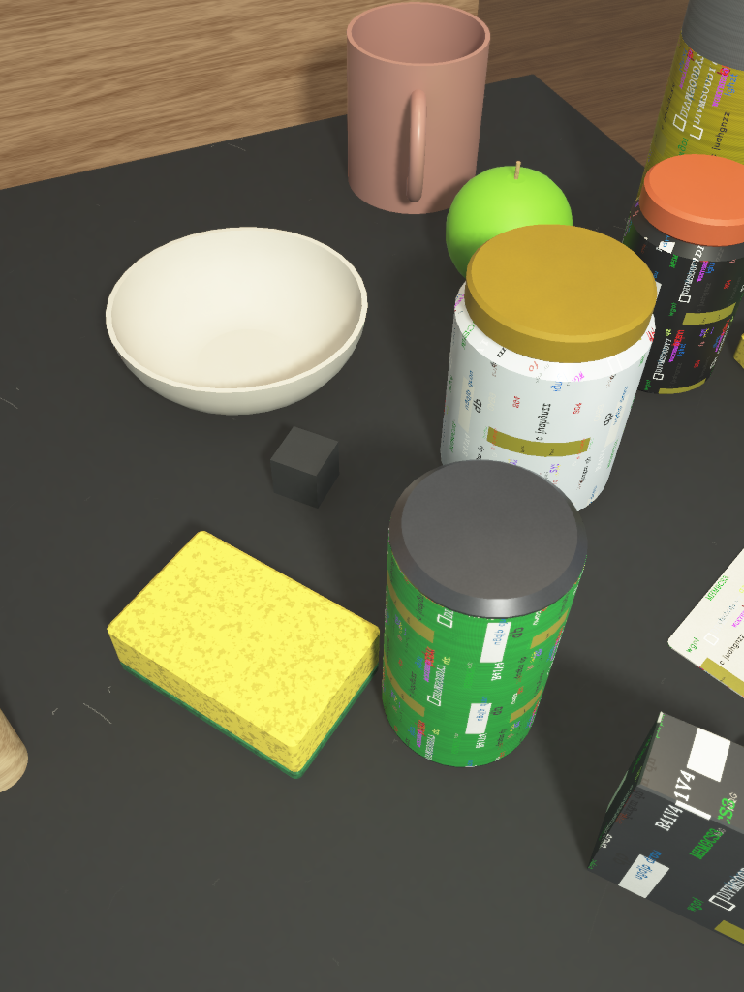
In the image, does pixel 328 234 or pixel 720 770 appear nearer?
pixel 720 770

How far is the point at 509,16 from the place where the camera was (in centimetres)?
236.5

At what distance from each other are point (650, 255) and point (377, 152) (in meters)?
0.228

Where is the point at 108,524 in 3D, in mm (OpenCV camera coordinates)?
(-131, 14, 453)

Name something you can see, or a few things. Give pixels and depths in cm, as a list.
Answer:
- jar [548,354]: 37.3 cm
- can [476,606]: 28.3 cm

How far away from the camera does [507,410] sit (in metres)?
0.399

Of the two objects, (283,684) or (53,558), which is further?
(53,558)

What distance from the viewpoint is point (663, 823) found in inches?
11.61

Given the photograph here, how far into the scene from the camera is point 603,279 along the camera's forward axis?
390 mm

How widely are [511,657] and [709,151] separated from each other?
1.065ft

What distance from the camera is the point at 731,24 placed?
438 millimetres

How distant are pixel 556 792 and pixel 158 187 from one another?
493 mm

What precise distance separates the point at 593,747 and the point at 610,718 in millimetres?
16

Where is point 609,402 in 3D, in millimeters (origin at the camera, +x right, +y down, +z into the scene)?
(103, -41, 396)

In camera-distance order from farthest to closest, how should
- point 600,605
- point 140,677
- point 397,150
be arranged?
point 397,150
point 600,605
point 140,677

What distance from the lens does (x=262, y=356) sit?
1.730 feet

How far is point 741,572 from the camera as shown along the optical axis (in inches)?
17.24

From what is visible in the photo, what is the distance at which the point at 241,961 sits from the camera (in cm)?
32.7
